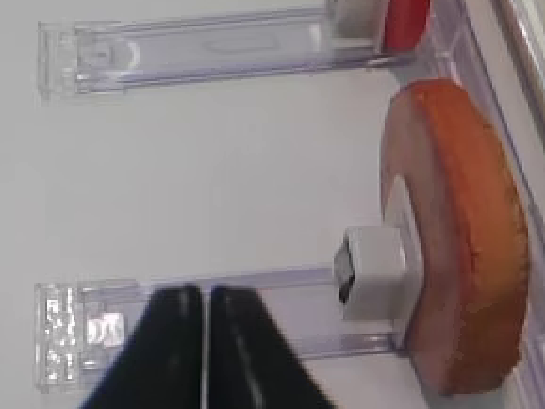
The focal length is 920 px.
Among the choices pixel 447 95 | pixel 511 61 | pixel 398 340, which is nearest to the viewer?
pixel 447 95

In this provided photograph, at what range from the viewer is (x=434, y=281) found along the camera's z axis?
0.286 m

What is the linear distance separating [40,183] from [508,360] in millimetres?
186

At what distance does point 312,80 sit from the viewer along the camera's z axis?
0.392 meters

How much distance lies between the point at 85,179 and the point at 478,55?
0.172 meters

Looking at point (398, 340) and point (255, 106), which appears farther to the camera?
point (255, 106)

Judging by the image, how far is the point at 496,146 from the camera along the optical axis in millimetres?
269

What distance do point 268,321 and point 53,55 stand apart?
314mm

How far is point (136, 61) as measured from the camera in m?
0.395

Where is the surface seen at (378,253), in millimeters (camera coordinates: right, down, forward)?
(34, 15, 305)

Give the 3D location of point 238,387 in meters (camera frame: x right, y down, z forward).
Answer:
(-0.003, 0.018, 0.092)

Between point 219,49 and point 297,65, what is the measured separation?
0.113 ft

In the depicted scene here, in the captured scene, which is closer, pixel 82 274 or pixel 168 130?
pixel 82 274

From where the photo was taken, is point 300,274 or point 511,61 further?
point 511,61

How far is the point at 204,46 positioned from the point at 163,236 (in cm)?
9.5

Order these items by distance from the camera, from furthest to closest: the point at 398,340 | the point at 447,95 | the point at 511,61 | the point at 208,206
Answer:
the point at 511,61, the point at 208,206, the point at 398,340, the point at 447,95

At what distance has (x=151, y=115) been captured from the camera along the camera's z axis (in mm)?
380

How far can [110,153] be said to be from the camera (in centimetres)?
37.0

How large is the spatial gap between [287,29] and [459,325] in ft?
0.592

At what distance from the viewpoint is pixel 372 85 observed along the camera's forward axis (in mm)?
392

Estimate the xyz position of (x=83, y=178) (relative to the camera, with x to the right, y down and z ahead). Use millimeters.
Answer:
(-75, -10, 364)

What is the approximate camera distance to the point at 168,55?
1.300 feet

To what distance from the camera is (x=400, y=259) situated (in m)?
0.305
